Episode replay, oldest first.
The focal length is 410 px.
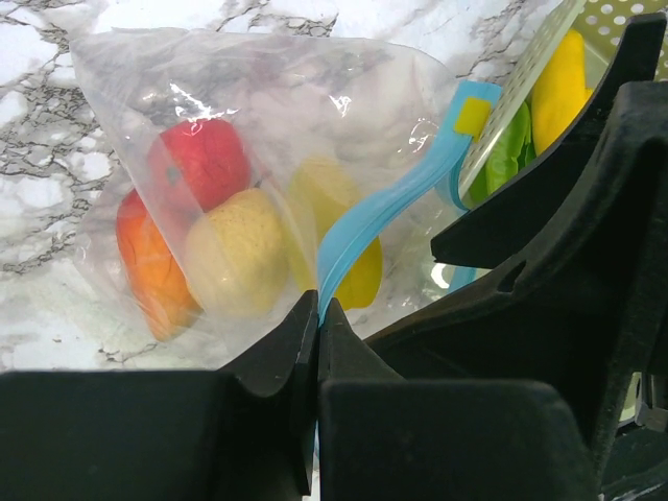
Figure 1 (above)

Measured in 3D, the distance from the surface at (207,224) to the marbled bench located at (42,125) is 17.1 centimeters.
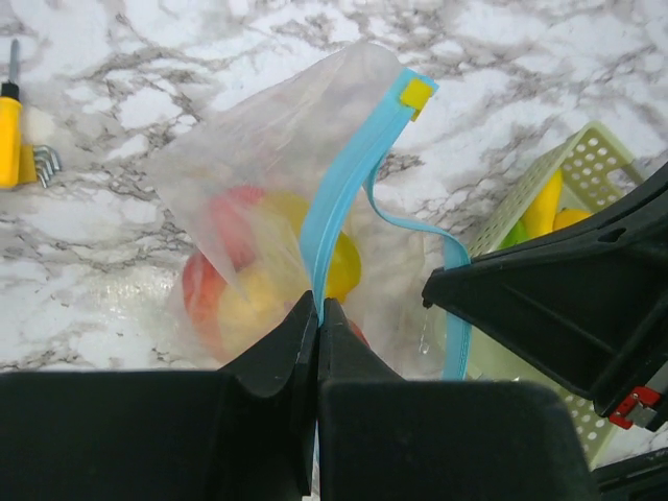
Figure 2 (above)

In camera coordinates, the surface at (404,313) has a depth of 43.7 centimeters.
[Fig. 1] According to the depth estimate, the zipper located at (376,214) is 13.8 centimeters from the camera.
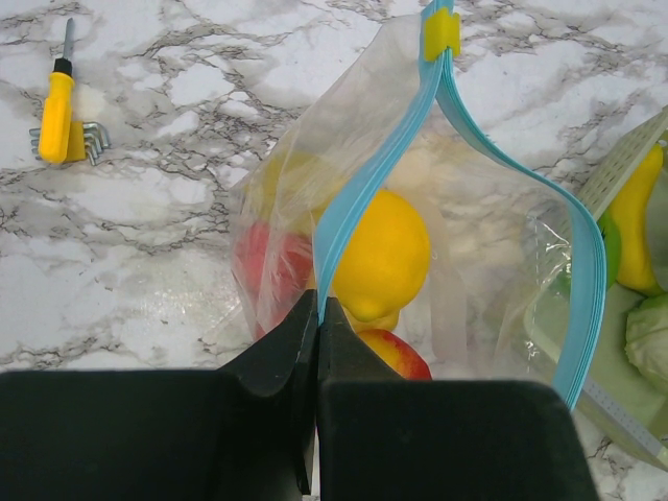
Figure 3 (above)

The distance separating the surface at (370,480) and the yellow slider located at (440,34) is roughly 13.5 centimeters.
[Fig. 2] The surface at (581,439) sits 39.0 centimeters from the camera.
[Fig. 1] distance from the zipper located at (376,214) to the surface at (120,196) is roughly 25.9 centimeters
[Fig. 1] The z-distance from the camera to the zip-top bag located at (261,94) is 32.9 centimeters.
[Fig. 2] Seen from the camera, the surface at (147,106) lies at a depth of 39.9 centimeters.
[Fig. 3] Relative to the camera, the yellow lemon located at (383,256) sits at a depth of 22.9 centimeters.
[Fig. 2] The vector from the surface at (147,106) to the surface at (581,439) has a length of 53.3 centimeters.
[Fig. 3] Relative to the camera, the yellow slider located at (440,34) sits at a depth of 12.8 centimeters.
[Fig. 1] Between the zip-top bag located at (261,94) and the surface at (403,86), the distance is 11.9 centimeters.
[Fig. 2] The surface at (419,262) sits 44.7 centimeters from the camera.
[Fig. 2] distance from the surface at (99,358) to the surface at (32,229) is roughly 13.1 centimeters
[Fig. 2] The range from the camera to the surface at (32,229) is 36.5 centimeters.
